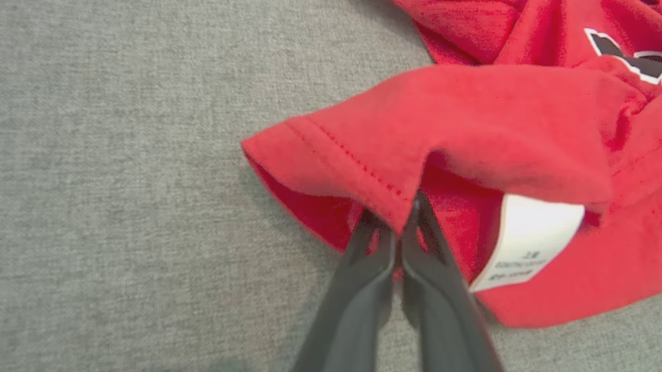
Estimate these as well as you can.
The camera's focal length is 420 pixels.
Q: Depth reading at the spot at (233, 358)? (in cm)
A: 11.8 cm
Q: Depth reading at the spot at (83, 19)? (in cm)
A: 14.1 cm
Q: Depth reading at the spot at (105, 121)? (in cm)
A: 13.1 cm
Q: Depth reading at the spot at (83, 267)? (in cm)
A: 11.7 cm
